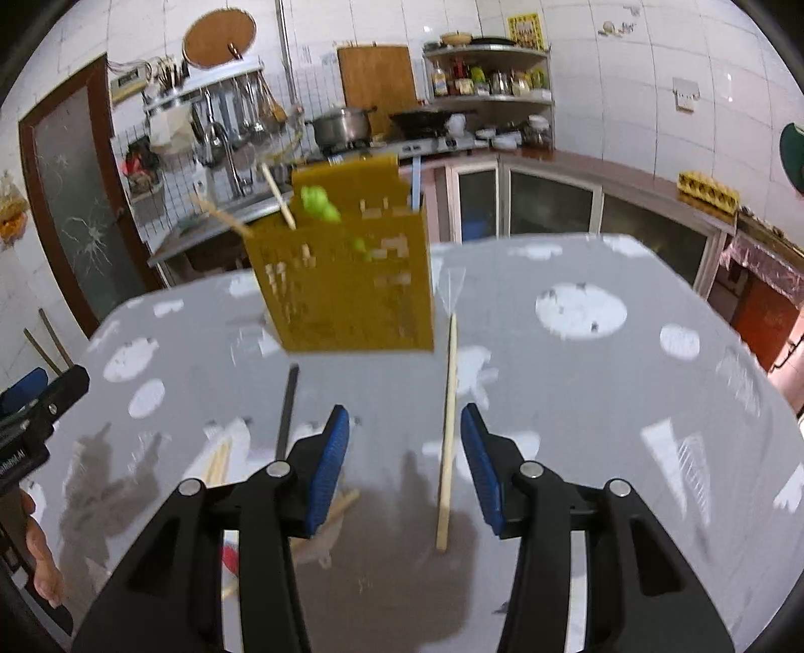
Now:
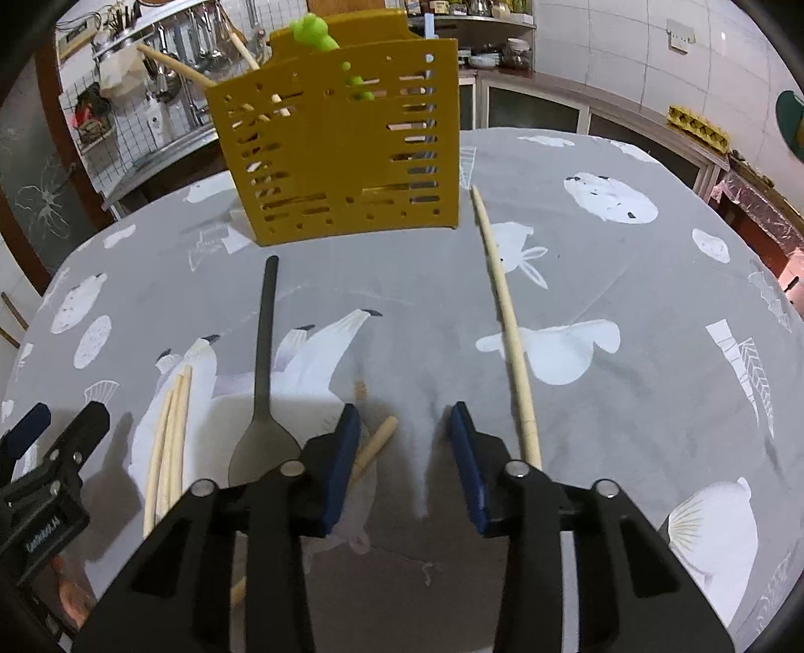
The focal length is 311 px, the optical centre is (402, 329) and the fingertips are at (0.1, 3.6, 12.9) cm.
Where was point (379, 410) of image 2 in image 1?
[351, 486]
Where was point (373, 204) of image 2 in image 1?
[368, 333]
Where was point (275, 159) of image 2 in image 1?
[296, 294]
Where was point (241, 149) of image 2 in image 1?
[272, 284]
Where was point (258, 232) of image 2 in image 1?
[285, 342]
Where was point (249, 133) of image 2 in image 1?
[277, 274]
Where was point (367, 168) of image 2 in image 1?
[362, 308]
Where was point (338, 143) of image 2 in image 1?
[341, 290]
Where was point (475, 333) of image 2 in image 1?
[423, 442]
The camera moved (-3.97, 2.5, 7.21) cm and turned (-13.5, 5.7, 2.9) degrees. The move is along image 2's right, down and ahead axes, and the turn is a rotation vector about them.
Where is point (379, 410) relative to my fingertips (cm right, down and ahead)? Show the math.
In image 1: (351, 486)
Lens distortion: too large to triangulate
Depth ≈ 12.8 cm
Right of the camera = (x - centre x) · depth / focal length = (379 - 402) · 12.8 / 311 = -0.9 cm
Down from the camera = (y - centre y) · depth / focal length = (410 - 329) · 12.8 / 311 = 3.3 cm
From the fingertips = (right, down, depth) - fingertips = (-0.9, 3.3, 12.8) - (0.1, 3.6, 12.9) = (-1.0, -0.3, -0.1) cm
Between the fingers? yes
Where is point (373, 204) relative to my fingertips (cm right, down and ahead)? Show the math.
In image 1: (368, 333)
Lens distortion: too large to triangulate
Depth ≈ 19.4 cm
Right of the camera ≈ -2.0 cm
Down from the camera ≈ -8.3 cm
From the fingertips = (right, down, depth) - fingertips = (-2.0, -8.3, 19.4) - (0.1, 3.6, 12.9) = (-2.1, -11.9, 6.5) cm
Between the fingers? no
